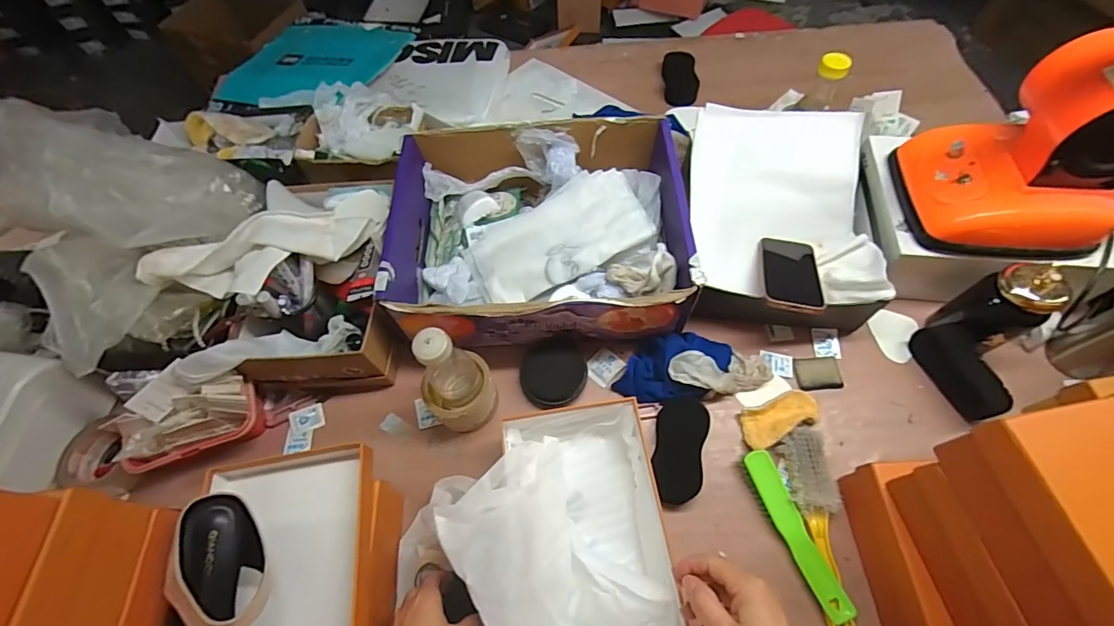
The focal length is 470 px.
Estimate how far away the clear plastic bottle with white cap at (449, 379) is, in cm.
58.0
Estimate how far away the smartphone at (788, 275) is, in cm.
63.5
